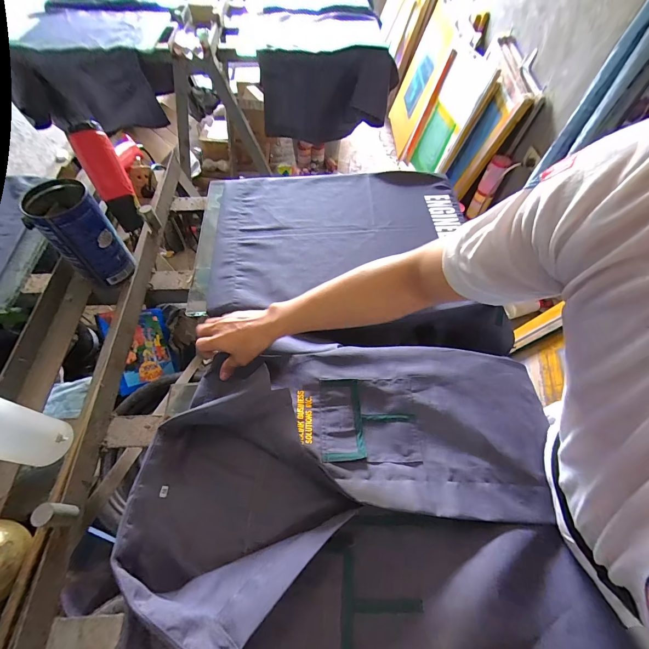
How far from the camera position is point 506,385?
52.7 centimetres

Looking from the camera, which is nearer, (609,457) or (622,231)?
(622,231)

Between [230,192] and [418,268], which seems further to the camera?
[230,192]

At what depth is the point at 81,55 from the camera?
1.31 meters

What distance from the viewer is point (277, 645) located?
1.194 feet

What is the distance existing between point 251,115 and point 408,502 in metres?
2.00

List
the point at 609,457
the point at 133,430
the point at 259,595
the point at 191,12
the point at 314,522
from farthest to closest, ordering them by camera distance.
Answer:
the point at 191,12 > the point at 133,430 > the point at 314,522 > the point at 259,595 > the point at 609,457

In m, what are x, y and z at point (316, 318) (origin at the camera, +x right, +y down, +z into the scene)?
(-0.012, -0.008, 0.468)

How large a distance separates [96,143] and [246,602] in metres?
0.85

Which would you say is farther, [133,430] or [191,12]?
[191,12]

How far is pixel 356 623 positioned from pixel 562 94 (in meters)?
2.08

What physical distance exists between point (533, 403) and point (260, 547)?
0.47 m

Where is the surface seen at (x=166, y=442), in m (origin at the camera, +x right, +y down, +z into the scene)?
(-0.216, 0.161, 0.437)

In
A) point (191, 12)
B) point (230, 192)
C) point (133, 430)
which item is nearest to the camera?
point (133, 430)

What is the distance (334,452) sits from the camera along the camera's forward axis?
0.47 meters

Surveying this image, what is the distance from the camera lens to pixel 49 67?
129.0cm

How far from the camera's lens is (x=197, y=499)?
437 millimetres

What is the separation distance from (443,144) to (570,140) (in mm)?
890

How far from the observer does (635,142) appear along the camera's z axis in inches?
8.29

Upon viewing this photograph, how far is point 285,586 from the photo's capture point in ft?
1.16

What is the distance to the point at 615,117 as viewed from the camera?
112.8 centimetres

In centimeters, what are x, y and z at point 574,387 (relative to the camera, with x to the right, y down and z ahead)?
(23.1, 5.8, 29.5)

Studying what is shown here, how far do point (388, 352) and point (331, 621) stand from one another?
369 mm
